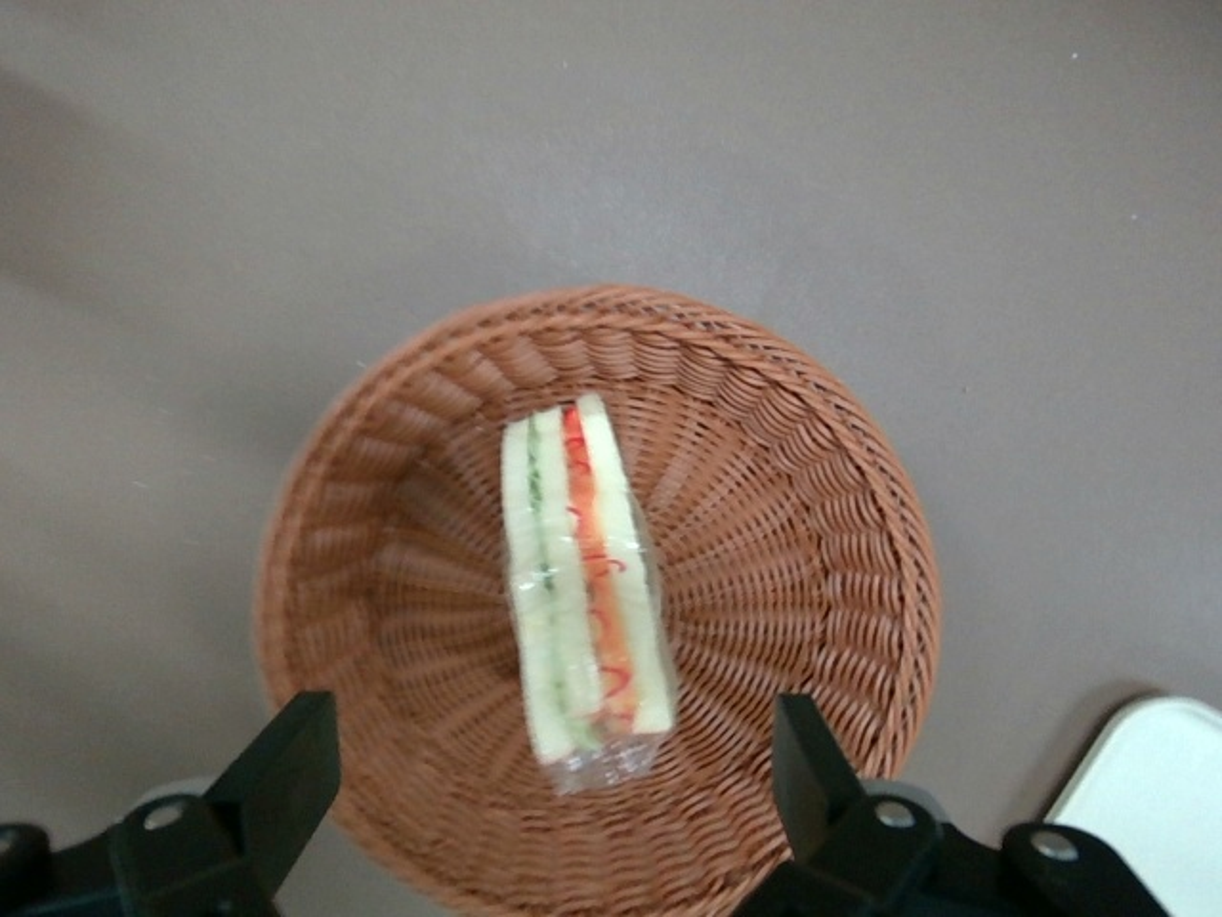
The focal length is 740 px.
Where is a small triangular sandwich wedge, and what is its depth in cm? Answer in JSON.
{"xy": [583, 581], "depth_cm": 27.2}
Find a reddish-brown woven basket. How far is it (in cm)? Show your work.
Location: (778, 501)
Edge pixels: (338, 816), (847, 392)
Size in the image = √((847 - 338)² + (816 - 392)²) = 662 px
Actual size ≈ 28.5 cm
Distance = focal length × actual size / size in the image = 740 × 28.5 / 662 = 31.9 cm
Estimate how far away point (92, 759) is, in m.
0.380
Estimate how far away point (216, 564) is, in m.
0.367
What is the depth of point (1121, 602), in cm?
37.4
